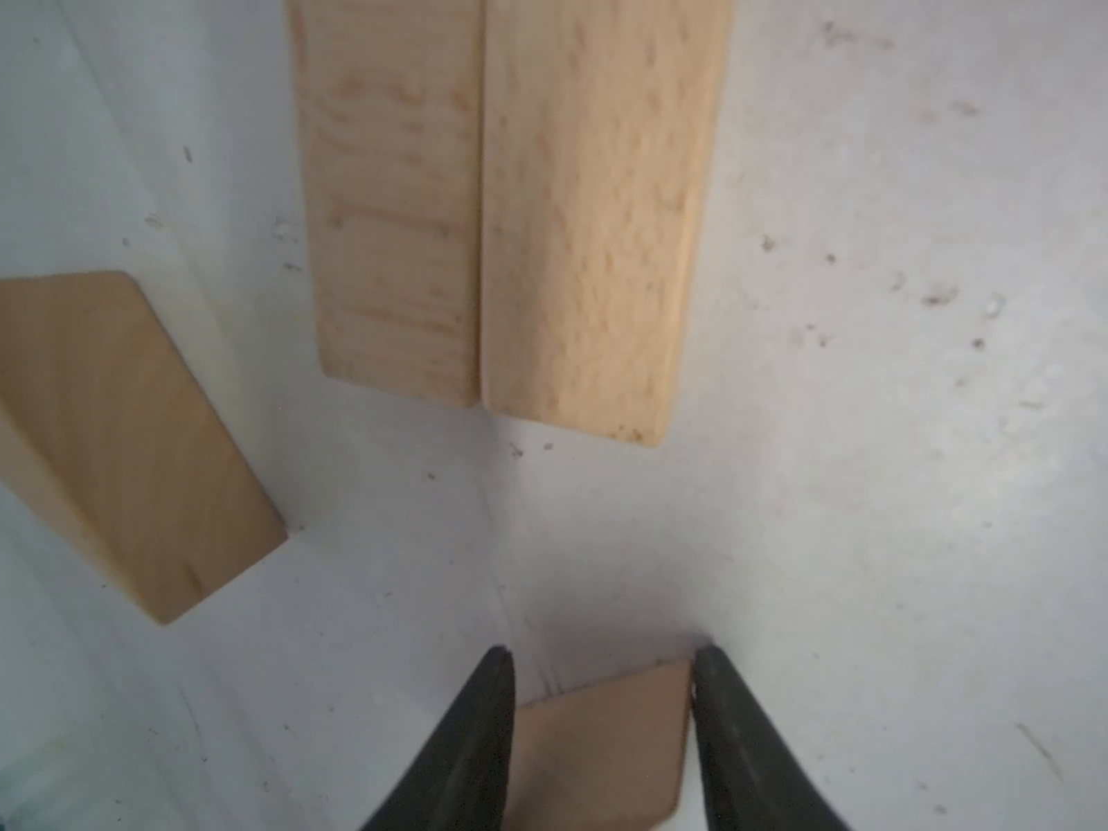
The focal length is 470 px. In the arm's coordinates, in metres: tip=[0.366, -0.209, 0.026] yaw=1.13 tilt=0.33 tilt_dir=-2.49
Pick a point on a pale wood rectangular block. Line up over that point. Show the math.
Pale wood rectangular block: at (387, 59)
Where the gripper would land: (617, 653)
Gap right in the image ≈ -0.025 m
Gap up in the image ≈ 0.099 m
Image right, in the arm's axes = (cos(yaw), sin(yaw)) = (cos(1.13), sin(1.13)) = (0.427, 0.904)
Image up, in the arm's axes = (-sin(yaw), cos(yaw)) = (-0.904, 0.427)
Move = gap right · image right + gap up · image up = -0.025 · (0.427, 0.904) + 0.099 · (-0.904, 0.427) = (-0.100, 0.020) m
Target = tip + move = (0.366, -0.209) + (-0.100, 0.020) = (0.266, -0.189) m
Length of the move = √((-0.100)² + 0.020²) = 0.102 m
Lined up before the move (within 0.02 m)? 0.102 ≥ 0.02, so no
